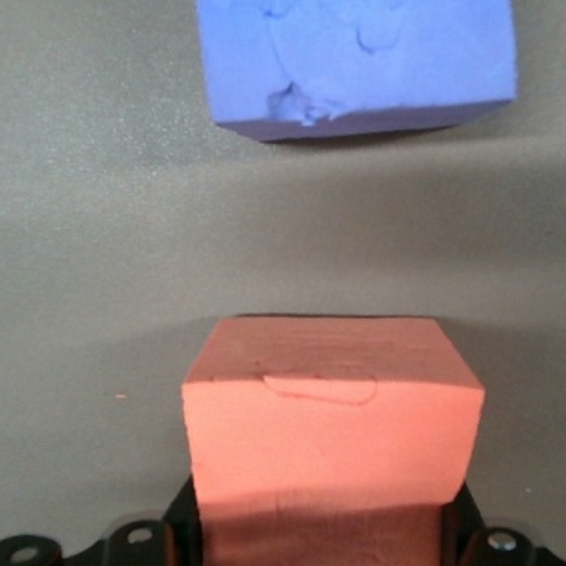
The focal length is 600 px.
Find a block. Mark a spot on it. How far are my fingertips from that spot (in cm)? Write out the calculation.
Where the fingertips would meet: at (330, 506), depth ≈ 16.4 cm
Block: at (354, 19), depth ≈ 11.8 cm
Forward = object depth - fingertip depth = 11.8 - 16.4 = -4.6 cm
Right of the fingertips ≈ 0.8 cm
Down from the fingertips ≈ -11.4 cm
Distance = √(forward² + right² + down²) = √((-4.6)² + 0.8² + (-11.4)²) = 12.3 cm
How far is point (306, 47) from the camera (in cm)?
11.9
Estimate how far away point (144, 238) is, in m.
0.18
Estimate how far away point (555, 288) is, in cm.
18.4
